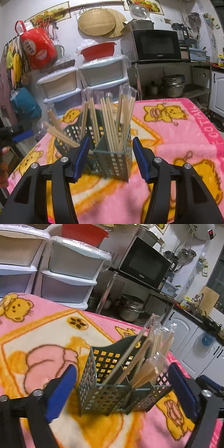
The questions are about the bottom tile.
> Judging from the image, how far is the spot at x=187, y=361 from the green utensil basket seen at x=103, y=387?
Approximately 1691 mm.
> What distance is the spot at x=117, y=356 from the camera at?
Looks like 257 mm.
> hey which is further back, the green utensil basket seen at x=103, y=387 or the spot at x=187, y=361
My answer is the spot at x=187, y=361.
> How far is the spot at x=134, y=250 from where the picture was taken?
Depth: 692 mm.
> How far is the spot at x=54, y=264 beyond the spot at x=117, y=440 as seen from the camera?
Close to 325 mm.
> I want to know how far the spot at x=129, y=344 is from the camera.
Somewhere near 246 mm.
